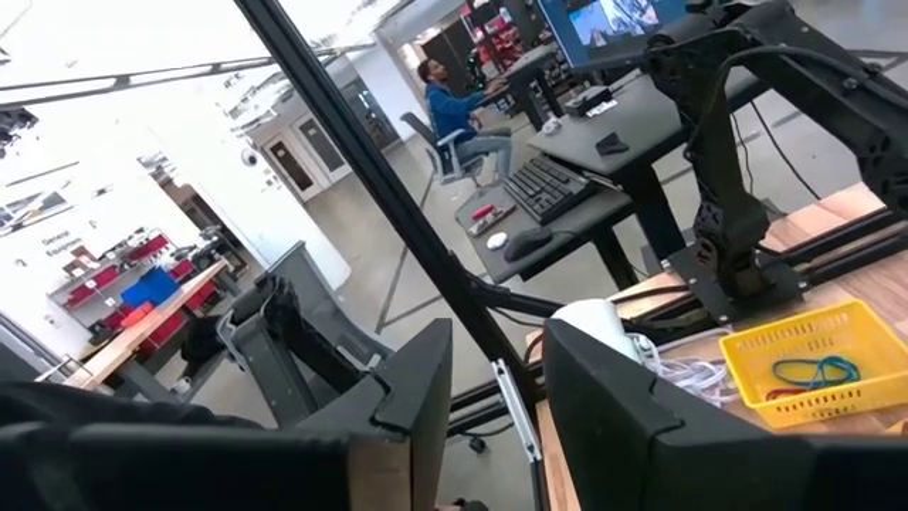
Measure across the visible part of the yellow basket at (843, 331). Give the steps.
Real span ~ 11.9 cm
Edge pixels: (807, 313), (828, 416)
Span in the image = sqrt((828 - 807)**2 + (416 - 313)**2) = 105 px
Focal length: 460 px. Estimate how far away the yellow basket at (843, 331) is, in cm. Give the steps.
Distance = focal length * real span / span in the image = 460 * 11.9 / 105 = 52.1 cm
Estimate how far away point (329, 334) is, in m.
1.742
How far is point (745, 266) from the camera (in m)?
0.634
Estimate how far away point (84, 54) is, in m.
3.259
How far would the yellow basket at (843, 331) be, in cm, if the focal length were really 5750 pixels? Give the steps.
Distance = focal length * real span / span in the image = 5750 * 11.9 / 105 = 651.7 cm
